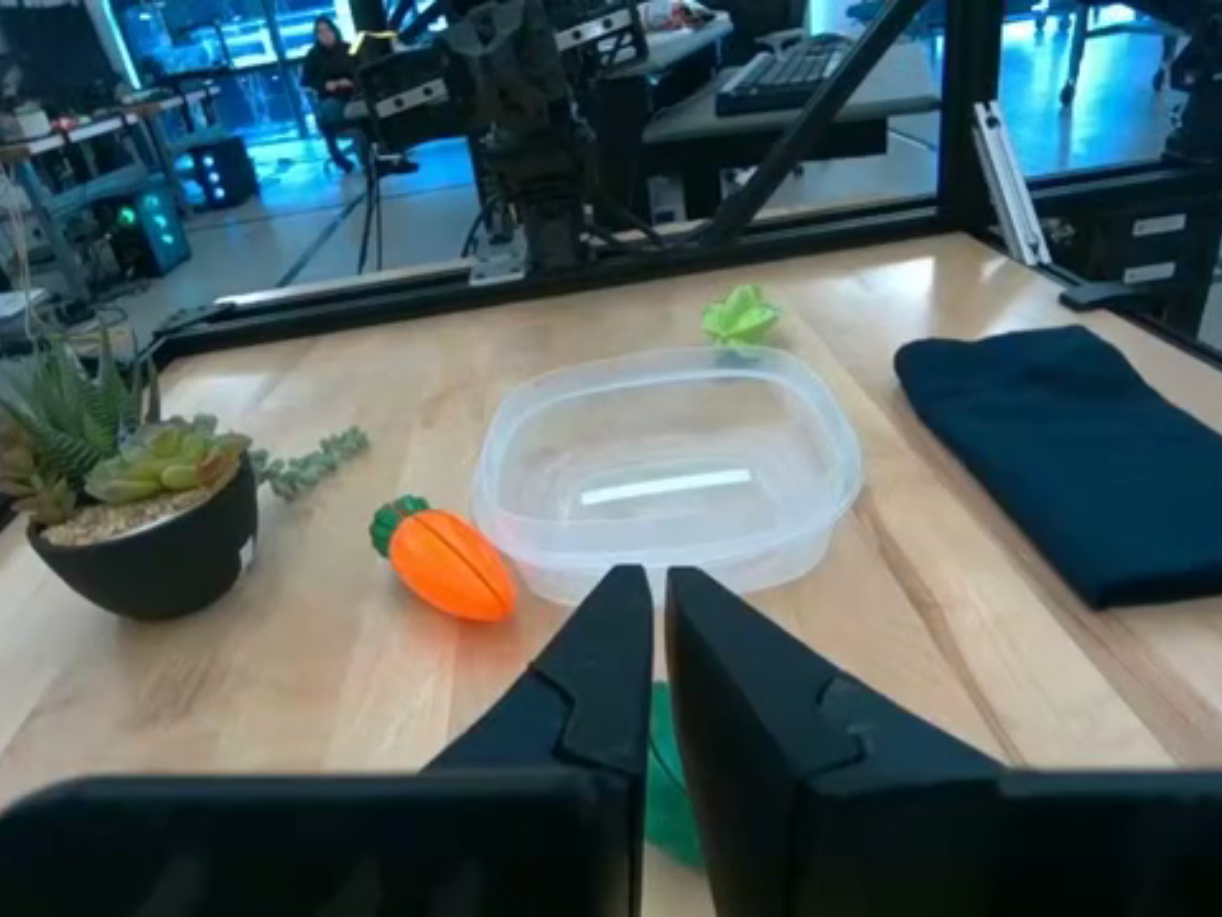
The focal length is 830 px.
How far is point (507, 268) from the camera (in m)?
0.756
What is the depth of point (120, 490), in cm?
37.4
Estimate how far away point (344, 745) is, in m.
0.311
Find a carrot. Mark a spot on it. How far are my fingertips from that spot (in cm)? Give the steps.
Where the fingertips would meet: at (663, 611), depth ≈ 11.0 cm
Carrot: at (446, 561), depth ≈ 35.4 cm
Forward = object depth − fingertip depth = 35.4 − 11.0 = 24.4 cm
Right of the fingertips ≈ -7.0 cm
Down from the fingertips ≈ 2.1 cm
Distance = √(forward² + right² + down²) = √(24.4² + (-7.0)² + 2.1²) = 25.5 cm
